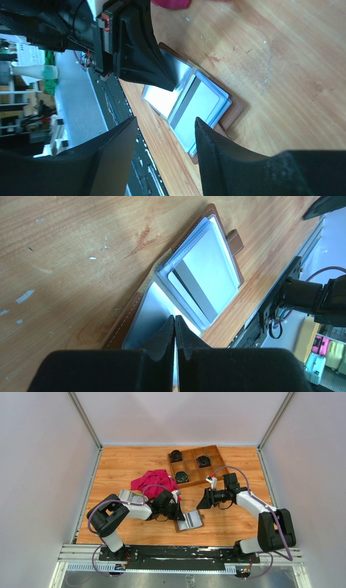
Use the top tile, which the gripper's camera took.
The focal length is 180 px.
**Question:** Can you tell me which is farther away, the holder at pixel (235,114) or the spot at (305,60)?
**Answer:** Looks like the holder at pixel (235,114).

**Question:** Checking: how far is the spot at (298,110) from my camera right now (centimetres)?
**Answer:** Estimated at 16.0 cm.

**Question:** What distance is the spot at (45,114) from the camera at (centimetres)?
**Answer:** 311.2 cm from the camera.

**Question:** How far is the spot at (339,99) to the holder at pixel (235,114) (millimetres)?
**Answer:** Close to 89 mm.

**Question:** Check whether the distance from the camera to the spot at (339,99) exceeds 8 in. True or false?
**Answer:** False.

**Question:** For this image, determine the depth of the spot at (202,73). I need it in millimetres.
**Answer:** Depth: 230 mm.

